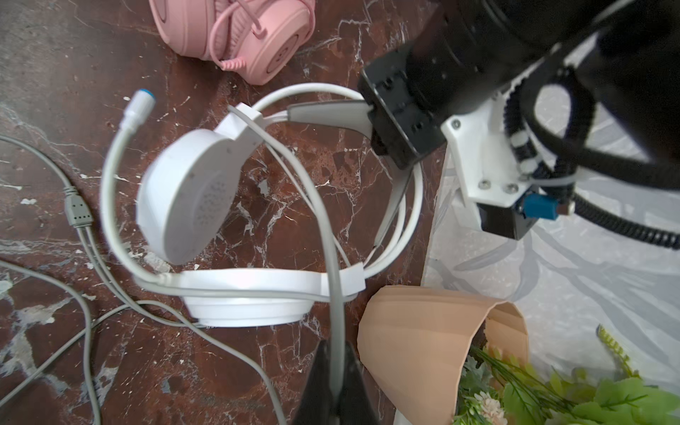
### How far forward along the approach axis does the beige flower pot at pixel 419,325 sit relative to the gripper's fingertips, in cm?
15.2

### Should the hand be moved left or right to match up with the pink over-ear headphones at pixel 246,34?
left

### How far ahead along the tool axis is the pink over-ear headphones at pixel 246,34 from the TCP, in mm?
212

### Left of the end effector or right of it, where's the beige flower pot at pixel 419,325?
right

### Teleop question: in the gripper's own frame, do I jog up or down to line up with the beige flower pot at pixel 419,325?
down

